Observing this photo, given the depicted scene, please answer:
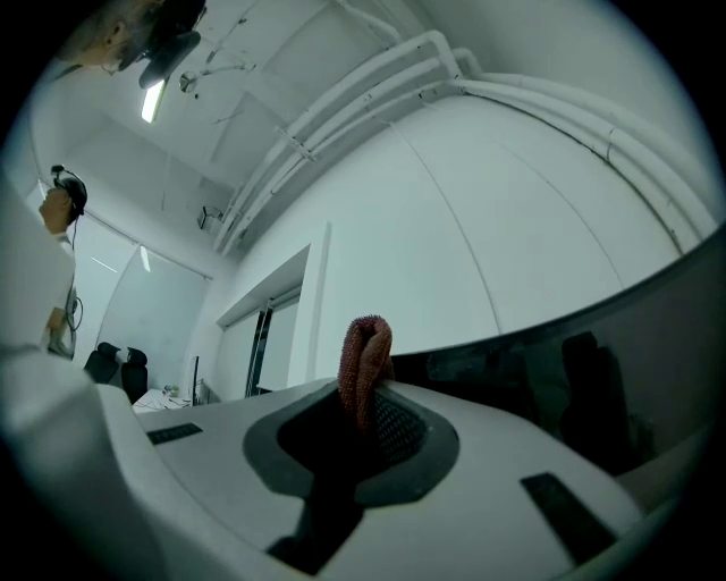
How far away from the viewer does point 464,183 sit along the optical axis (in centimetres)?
39.9

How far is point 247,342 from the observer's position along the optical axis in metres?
1.266

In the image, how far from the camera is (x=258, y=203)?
1.588 meters

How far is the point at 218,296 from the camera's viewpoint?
2050 millimetres

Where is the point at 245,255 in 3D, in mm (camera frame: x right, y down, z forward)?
(-1709, -557, 2278)

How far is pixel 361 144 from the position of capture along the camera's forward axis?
1.127m

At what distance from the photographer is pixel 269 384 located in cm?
90.1

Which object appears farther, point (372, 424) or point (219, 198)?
point (219, 198)

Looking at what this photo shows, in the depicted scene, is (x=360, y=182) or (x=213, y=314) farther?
(x=213, y=314)

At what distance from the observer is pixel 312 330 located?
0.520 meters

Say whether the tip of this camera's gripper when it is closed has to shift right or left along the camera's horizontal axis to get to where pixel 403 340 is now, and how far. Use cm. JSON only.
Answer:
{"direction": "right", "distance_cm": 9.9}

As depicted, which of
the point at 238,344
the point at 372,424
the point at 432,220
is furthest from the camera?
the point at 238,344

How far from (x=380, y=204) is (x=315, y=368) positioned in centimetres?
60.3

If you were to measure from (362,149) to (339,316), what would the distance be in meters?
1.260

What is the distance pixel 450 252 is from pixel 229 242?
8.912 ft

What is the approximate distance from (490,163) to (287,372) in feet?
3.967

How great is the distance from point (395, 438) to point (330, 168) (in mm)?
1721

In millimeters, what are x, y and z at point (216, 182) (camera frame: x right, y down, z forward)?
(-2209, -1709, 1909)

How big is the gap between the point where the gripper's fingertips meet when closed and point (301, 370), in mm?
436

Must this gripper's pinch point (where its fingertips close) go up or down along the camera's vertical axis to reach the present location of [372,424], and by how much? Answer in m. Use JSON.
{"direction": "down", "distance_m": 0.026}

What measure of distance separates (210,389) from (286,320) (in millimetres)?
1936

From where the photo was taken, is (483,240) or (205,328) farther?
(205,328)

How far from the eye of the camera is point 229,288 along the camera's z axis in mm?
2176

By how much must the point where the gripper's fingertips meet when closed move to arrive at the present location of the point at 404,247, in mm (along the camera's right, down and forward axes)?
(128, -175, 342)

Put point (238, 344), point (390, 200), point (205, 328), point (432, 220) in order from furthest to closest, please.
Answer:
point (205, 328) > point (238, 344) > point (390, 200) > point (432, 220)

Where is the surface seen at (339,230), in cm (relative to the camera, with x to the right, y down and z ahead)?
(-8.5, -26.5, 70.7)

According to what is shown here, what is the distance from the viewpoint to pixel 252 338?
122.4 centimetres
